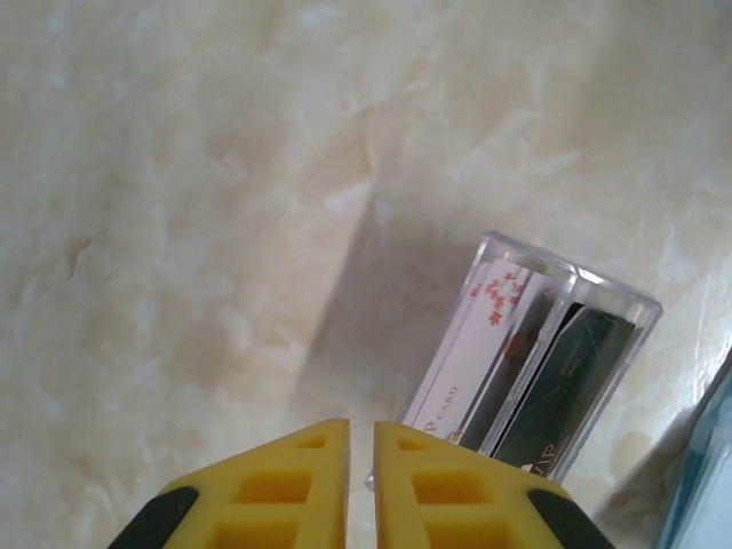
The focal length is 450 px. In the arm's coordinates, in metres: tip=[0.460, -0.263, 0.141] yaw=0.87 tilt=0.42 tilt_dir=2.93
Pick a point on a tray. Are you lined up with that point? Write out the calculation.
Tray: pixel (622, 302)
Where the gripper would land: (416, 328)
Error right in the image ≈ 0.088 m
Error up in the image ≈ 0.015 m
Image right, in the arm's axes = (cos(yaw), sin(yaw)) = (cos(0.87), sin(0.87)) = (0.645, 0.764)
Image up, in the arm's axes = (-sin(yaw), cos(yaw)) = (-0.764, 0.645)
Move = error right × image right + error up × image up = 0.088 × (0.645, 0.764) + 0.015 × (-0.764, 0.645) = (0.045, 0.077) m
Goal = tip + move = (0.460, -0.263) + (0.045, 0.077) = (0.505, -0.186) m
Distance to move = √(0.045² + 0.077²) = 0.089 m
Lined up (within 0.02 m)? 0.089 ≥ 0.02, so no
